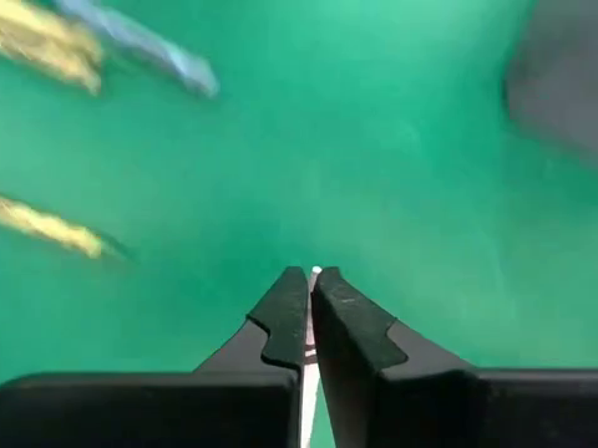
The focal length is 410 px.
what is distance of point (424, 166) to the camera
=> Around 194 mm.
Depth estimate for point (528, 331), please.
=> Around 196 mm.
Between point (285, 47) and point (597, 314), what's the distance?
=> Around 195 mm.
